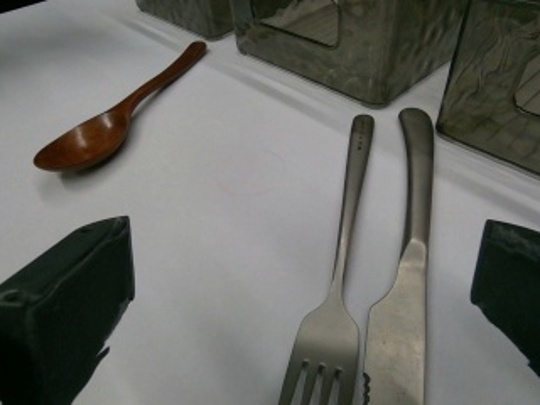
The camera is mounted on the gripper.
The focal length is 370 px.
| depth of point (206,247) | 17.4 cm |
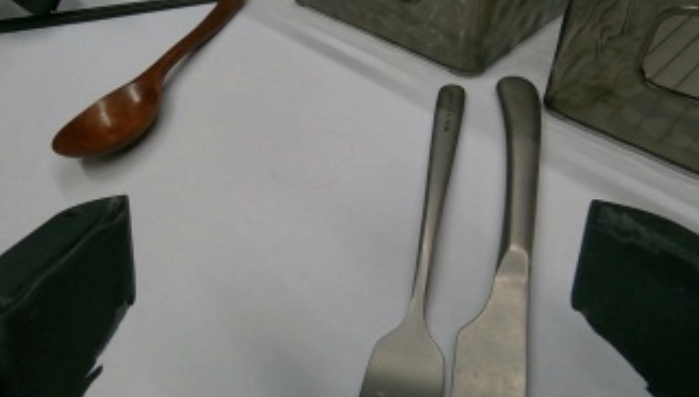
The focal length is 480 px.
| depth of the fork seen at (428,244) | 18.0 cm |
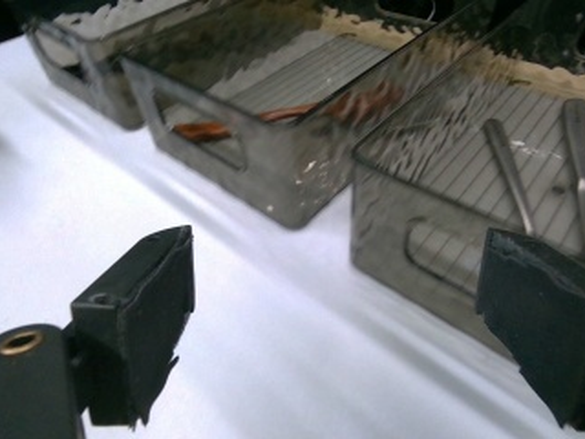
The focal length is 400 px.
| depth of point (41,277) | 23.5 cm |
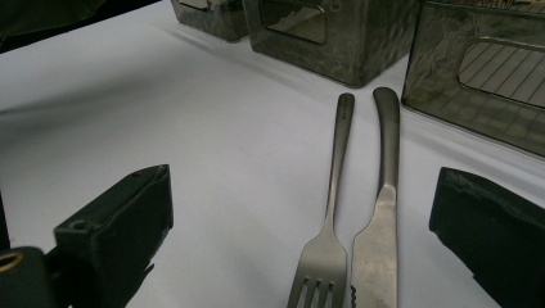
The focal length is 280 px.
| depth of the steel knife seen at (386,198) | 15.7 cm |
